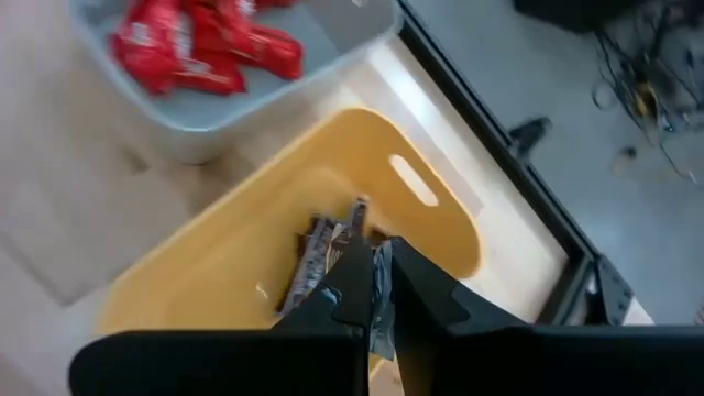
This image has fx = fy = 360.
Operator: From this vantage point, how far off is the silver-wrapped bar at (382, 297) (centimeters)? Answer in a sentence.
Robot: The camera sees the silver-wrapped bar at (382, 297) at a depth of 9.6cm.
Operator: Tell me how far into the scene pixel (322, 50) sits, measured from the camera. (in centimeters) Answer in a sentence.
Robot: Seen from the camera, pixel (322, 50) lies at a depth of 32.2cm.
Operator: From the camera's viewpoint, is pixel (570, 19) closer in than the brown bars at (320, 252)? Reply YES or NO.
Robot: NO
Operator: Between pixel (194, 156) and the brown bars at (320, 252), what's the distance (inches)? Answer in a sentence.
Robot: Between pixel (194, 156) and the brown bars at (320, 252), the distance is 4.2in.
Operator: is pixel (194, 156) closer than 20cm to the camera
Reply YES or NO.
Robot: NO
